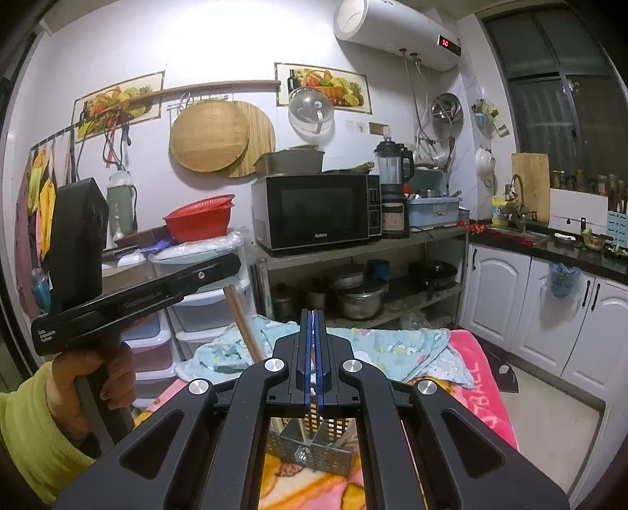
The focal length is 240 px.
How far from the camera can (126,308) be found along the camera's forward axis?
9.8 cm

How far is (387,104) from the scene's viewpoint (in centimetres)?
126.6

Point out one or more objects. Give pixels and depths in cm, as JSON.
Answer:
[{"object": "pink blanket", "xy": [479, 396], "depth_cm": 37.1}]

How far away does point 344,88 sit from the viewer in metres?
1.151

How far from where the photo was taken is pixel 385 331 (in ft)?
2.289

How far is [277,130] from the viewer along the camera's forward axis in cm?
108.4

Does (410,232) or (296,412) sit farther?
(410,232)

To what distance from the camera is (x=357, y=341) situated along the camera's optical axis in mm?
662

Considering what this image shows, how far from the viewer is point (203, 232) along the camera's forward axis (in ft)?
2.552

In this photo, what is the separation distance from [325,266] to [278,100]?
3.050ft

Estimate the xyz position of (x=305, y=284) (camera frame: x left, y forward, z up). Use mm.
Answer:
(34, 1242, -135)

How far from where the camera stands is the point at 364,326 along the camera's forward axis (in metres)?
1.024

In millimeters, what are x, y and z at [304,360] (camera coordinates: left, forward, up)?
(3, 86, -39)

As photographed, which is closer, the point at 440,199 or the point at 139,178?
the point at 139,178

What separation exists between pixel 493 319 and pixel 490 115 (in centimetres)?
146.3

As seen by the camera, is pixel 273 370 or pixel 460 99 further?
pixel 460 99

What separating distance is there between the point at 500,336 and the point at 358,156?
4.496 feet

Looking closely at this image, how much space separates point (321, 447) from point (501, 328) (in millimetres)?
1359
